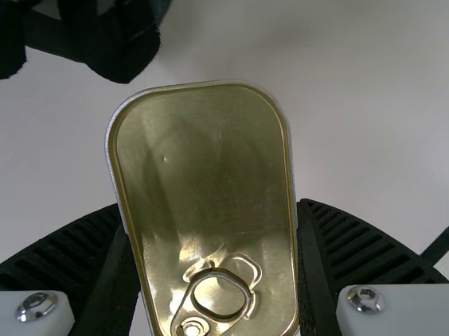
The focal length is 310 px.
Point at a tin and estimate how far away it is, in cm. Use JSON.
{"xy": [203, 178], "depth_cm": 9.9}
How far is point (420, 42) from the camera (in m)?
0.273
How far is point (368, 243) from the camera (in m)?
0.089
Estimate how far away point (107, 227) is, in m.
0.099
